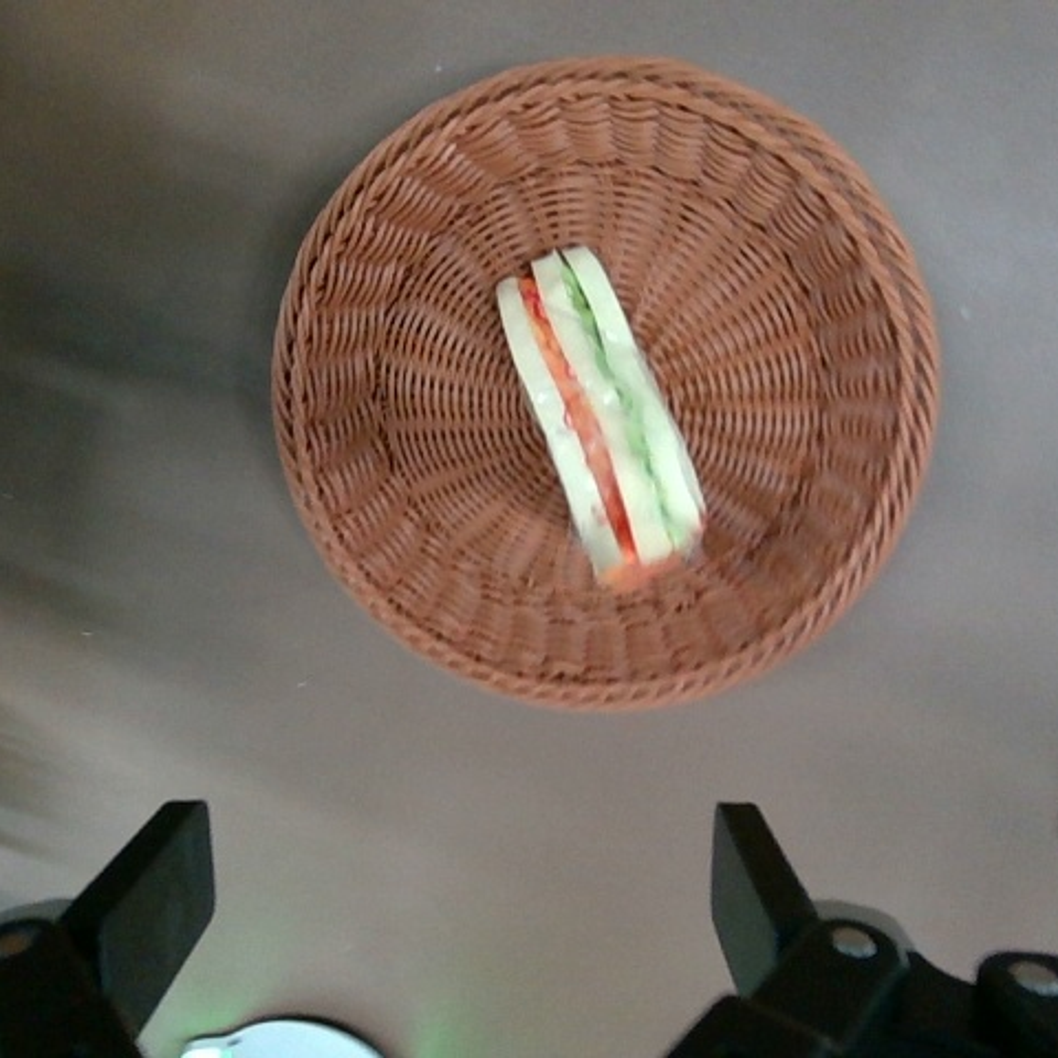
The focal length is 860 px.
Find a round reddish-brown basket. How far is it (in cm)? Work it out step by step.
Pixel: (375, 265)
Edge pixels: (272, 383), (937, 383)
Span in the image = 937 - 272 = 665 px
Real span ≈ 29.1 cm
Distance = focal length · real span / span in the image = 860 · 29.1 / 665 = 37.6 cm
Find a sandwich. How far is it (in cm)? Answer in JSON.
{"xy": [598, 417], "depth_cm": 34.3}
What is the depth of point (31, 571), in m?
0.50
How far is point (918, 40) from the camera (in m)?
0.36
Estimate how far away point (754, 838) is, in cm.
13.0
